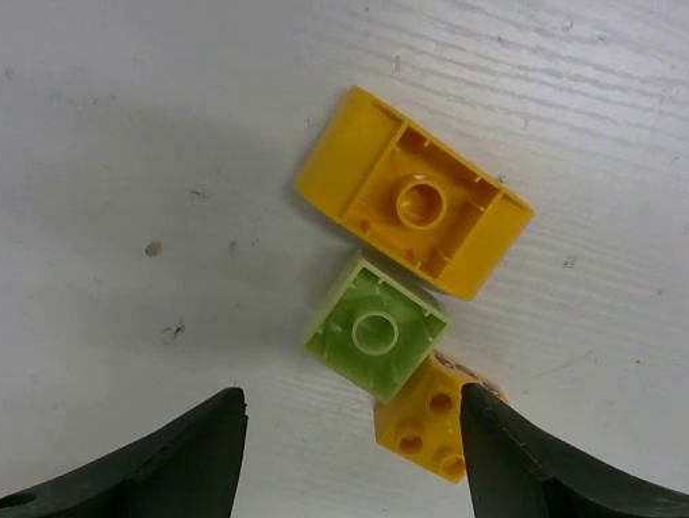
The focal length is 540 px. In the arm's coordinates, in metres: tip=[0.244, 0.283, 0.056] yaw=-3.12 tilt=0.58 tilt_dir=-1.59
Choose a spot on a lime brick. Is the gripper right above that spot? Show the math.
Lime brick: pixel (377, 326)
Where the gripper would land: (353, 385)
Gap right in the picture: about 0.007 m
Gap up in the picture: about 0.018 m
Picture right, in the arm's axes = (cos(yaw), sin(yaw)) = (cos(-3.12), sin(-3.12)) = (-1.000, -0.022)
Picture up, in the arm's axes = (-sin(yaw), cos(yaw)) = (0.022, -1.000)
Move = gap right * picture right + gap up * picture up = 0.007 * (-1.000, -0.022) + 0.018 * (0.022, -1.000) = (-0.007, -0.018) m
Goal = tip + move = (0.244, 0.283) + (-0.007, -0.018) = (0.237, 0.265) m
Distance to move = sqrt((-0.007)^2 + (-0.018)^2) = 0.019 m
Lined up (within 0.02 m)? 0.019 < 0.02, so yes
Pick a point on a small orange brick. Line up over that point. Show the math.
Small orange brick: pixel (430, 419)
Where the gripper would land: (353, 385)
Gap right in the picture: about 0.024 m
Gap up in the picture: about -0.014 m
Picture right, in the arm's axes = (cos(yaw), sin(yaw)) = (cos(-3.12), sin(-3.12)) = (-1.000, -0.022)
Picture up, in the arm's axes = (-sin(yaw), cos(yaw)) = (0.022, -1.000)
Move = gap right * picture right + gap up * picture up = 0.024 * (-1.000, -0.022) + (-0.014) * (0.022, -1.000) = (-0.024, 0.013) m
Goal = tip + move = (0.244, 0.283) + (-0.024, 0.013) = (0.220, 0.296) m
Distance to move = sqrt((-0.024)^2 + 0.013^2) = 0.027 m
Lined up before the move (within 0.02 m)? 0.027 >= 0.02, so no
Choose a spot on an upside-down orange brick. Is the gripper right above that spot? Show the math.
Upside-down orange brick: pixel (412, 192)
Where the gripper would land: (353, 385)
Gap right in the picture: about 0.017 m
Gap up in the picture: about 0.055 m
Picture right, in the arm's axes = (cos(yaw), sin(yaw)) = (cos(-3.12), sin(-3.12)) = (-1.000, -0.022)
Picture up, in the arm's axes = (-sin(yaw), cos(yaw)) = (0.022, -1.000)
Move = gap right * picture right + gap up * picture up = 0.017 * (-1.000, -0.022) + 0.055 * (0.022, -1.000) = (-0.016, -0.055) m
Goal = tip + move = (0.244, 0.283) + (-0.016, -0.055) = (0.228, 0.228) m
Distance to move = sqrt((-0.016)^2 + (-0.055)^2) = 0.057 m
Lined up (within 0.02 m)? 0.057 >= 0.02, so no
